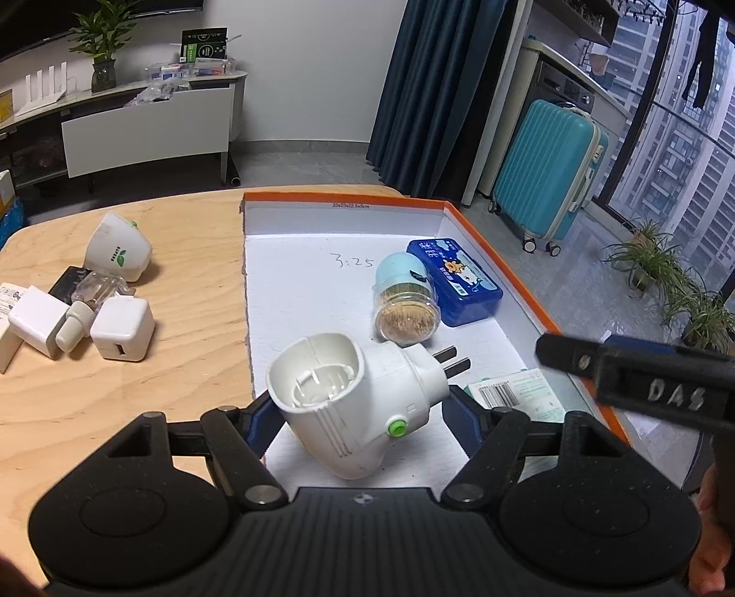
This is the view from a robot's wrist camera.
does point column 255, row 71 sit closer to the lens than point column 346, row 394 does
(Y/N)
N.
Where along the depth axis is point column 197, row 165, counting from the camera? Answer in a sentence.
Its depth is about 50.9 in.
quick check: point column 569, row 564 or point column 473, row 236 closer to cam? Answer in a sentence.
Point column 569, row 564 is closer to the camera.
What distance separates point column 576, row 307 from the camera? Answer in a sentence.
I'd say 43.3 in.
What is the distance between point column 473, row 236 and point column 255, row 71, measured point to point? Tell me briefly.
Straight line: 56.7 in.
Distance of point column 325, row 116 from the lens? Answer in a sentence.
The camera is 59.0 in from point column 325, row 116.
